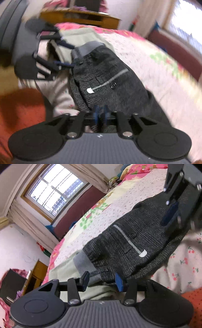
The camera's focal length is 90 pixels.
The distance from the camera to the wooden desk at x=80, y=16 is 114.1 cm.
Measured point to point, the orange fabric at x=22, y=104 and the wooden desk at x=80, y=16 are 147.7 cm apart.
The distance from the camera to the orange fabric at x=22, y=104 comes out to 15.2 cm.
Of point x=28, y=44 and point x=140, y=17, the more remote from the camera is point x=140, y=17.
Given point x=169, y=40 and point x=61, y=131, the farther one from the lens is point x=169, y=40.
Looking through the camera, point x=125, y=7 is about 169.0 cm away.
